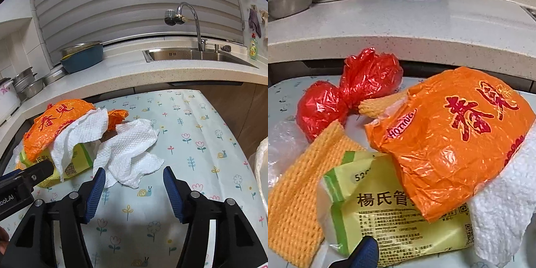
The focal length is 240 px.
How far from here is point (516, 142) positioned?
138 millimetres

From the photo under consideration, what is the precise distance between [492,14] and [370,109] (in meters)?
0.418

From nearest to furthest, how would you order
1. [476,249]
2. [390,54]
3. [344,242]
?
[476,249]
[344,242]
[390,54]

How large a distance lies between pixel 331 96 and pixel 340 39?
13.7 cm

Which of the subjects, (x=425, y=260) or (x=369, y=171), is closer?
(x=369, y=171)

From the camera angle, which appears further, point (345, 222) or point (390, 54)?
point (390, 54)

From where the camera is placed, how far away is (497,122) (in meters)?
0.144

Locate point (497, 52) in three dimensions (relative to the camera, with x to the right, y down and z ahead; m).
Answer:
(0.133, -0.126, 0.316)

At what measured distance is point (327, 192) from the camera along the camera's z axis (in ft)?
0.456

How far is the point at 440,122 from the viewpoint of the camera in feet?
0.435

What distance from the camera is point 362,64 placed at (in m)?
0.292

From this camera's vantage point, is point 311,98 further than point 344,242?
Yes

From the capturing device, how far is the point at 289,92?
382mm

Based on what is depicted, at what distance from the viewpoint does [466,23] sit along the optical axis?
1.320ft

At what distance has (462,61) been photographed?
339 mm

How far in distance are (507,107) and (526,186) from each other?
0.060 metres

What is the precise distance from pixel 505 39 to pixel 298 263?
409 millimetres

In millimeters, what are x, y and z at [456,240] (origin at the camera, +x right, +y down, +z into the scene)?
(38, 76, 154)

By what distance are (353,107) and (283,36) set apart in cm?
27.4

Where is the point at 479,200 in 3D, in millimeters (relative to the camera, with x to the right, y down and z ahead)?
(45, 40, 131)

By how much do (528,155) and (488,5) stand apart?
2.025 ft

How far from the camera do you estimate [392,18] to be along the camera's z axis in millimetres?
414

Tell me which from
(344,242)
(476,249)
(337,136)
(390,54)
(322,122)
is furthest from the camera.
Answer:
(390,54)
